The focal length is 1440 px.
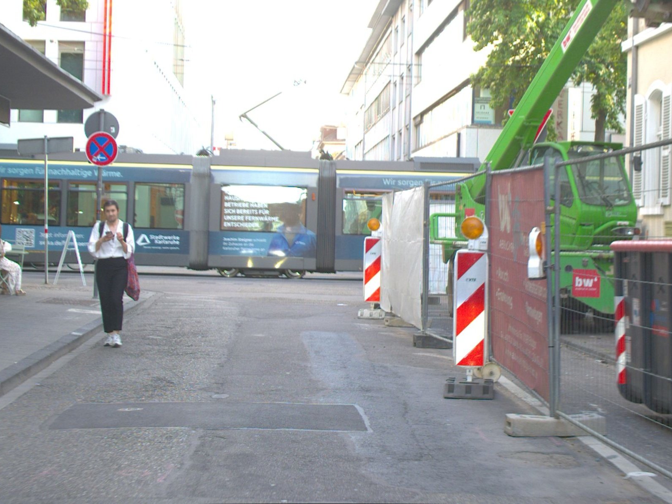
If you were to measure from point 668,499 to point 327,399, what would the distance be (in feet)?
14.1

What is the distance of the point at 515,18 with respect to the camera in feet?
139

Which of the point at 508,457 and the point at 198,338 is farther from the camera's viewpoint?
the point at 198,338

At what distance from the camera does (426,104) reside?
69.9 m

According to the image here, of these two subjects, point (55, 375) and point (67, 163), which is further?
point (67, 163)

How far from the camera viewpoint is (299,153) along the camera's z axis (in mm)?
39361

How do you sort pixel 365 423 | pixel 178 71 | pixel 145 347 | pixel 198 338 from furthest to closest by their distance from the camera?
pixel 178 71 → pixel 198 338 → pixel 145 347 → pixel 365 423

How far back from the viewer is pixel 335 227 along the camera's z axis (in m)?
39.0

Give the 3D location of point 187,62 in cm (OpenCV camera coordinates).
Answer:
(-691, -878, 6708)

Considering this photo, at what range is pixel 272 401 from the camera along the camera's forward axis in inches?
468

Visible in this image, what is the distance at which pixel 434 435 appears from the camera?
33.8 ft

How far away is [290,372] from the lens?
14059mm

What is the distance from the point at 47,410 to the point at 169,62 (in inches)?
1786

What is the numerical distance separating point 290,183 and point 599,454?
29.5m

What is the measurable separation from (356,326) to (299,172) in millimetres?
18915

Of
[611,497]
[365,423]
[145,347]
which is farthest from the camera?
[145,347]

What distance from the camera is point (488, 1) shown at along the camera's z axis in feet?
146

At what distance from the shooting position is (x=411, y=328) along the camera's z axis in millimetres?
20648

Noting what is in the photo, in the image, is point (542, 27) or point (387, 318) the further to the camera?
point (542, 27)

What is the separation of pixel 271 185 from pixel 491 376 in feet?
83.4

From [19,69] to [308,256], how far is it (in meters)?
18.2

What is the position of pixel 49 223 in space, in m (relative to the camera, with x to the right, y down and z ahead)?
(-7.73, -0.76, 38.72)

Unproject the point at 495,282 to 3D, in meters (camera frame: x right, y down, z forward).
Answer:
(1.41, 0.27, 12.75)
